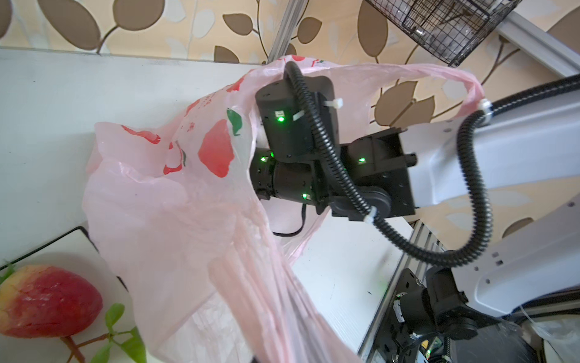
depth at the spot at column 340, row 326	33.1 cm.
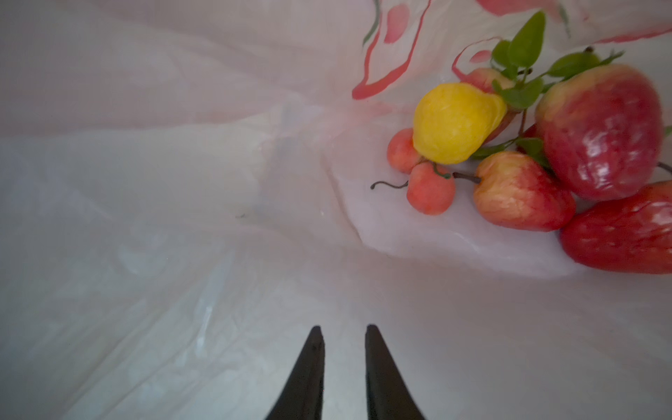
depth at the spot at column 135, row 321	23.5 cm.
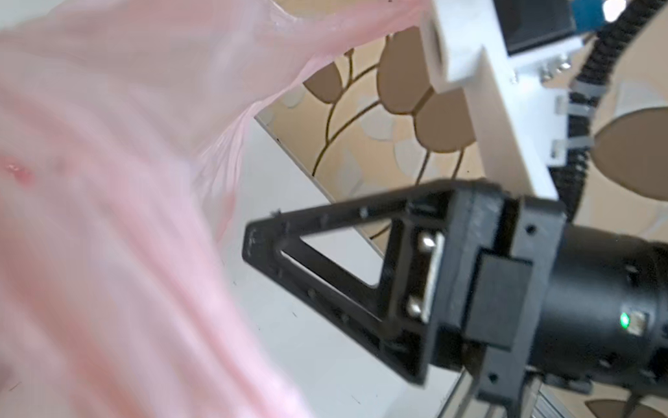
depth at the spot at column 424, row 305	14.1 cm.
